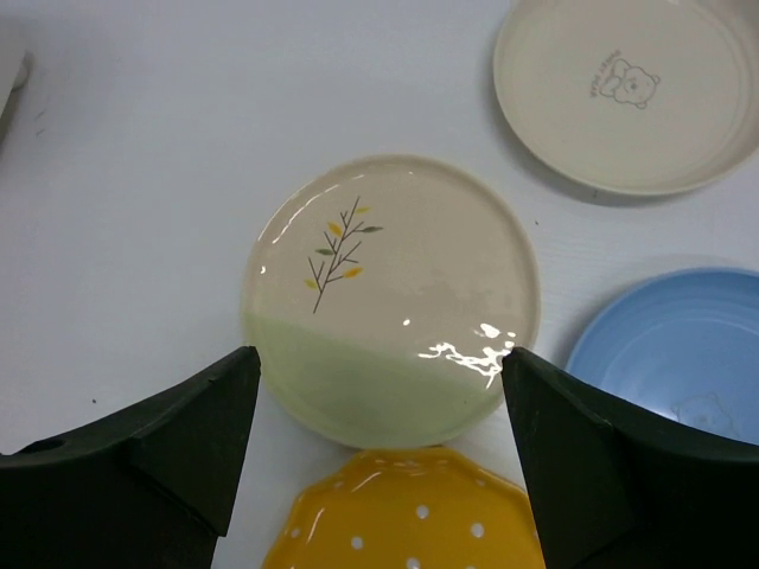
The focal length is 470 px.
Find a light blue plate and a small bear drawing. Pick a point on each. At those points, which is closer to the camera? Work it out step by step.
Light blue plate: pixel (673, 346), depth ~ 30.1 cm
Small bear drawing: pixel (631, 85), depth ~ 34.5 cm
Depths: 30.1 < 34.5
Closer: light blue plate
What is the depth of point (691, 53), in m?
0.344
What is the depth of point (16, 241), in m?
0.386
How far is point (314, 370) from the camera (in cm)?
32.8
